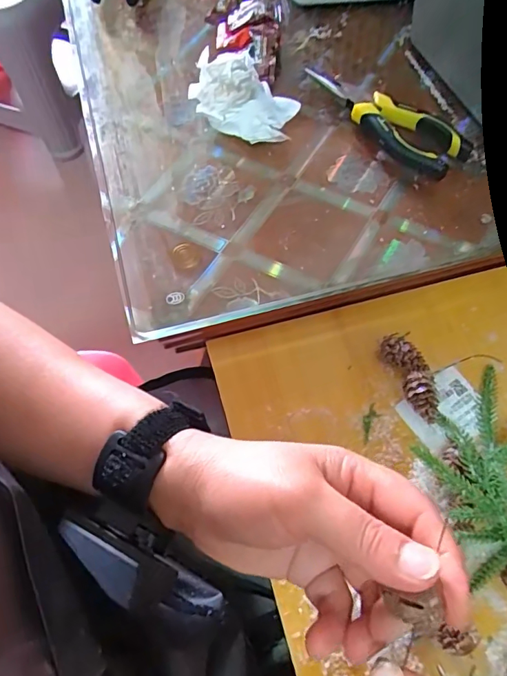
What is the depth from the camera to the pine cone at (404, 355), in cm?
34.6
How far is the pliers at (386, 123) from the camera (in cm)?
40.1
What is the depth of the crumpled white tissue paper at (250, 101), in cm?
39.3
